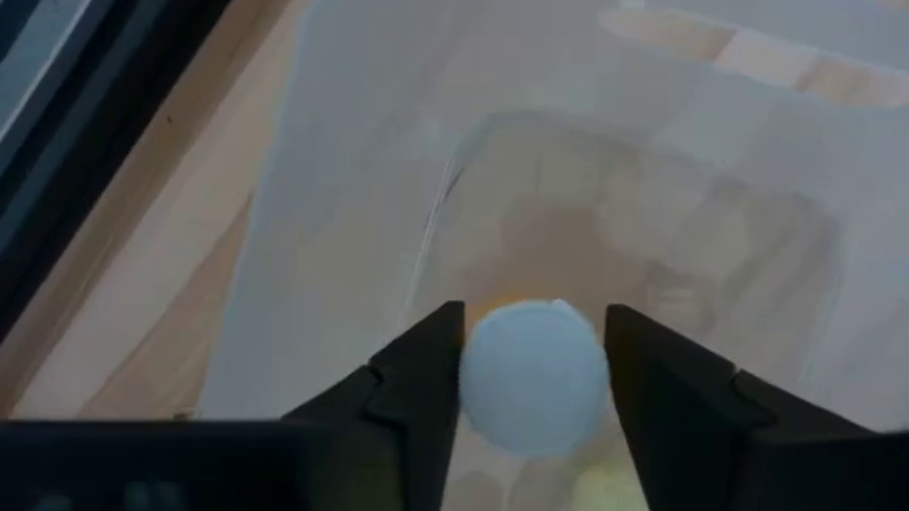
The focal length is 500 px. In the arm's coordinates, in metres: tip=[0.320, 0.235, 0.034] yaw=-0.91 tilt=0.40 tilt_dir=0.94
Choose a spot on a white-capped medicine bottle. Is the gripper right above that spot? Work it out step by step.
White-capped medicine bottle: at (535, 377)
Spot straight below the gripper: (545, 332)
Error right in the image ≈ -0.001 m
Error up in the image ≈ -0.005 m
Image right, in the arm's axes = (cos(yaw), sin(yaw)) = (cos(-0.91), sin(-0.91)) = (0.614, -0.790)
Image up, in the arm's axes = (-sin(yaw), cos(yaw)) = (0.790, 0.614)
Move = error right × image right + error up × image up = -0.001 × (0.614, -0.790) + (-0.005) × (0.790, 0.614) = (-0.005, -0.002) m
New position = tip + move = (0.320, 0.235) + (-0.005, -0.002) = (0.315, 0.233) m
Distance to move = √((-0.005)² + (-0.002)²) = 0.005 m
Lined up (within 0.02 m)? 0.005 < 0.02, so yes
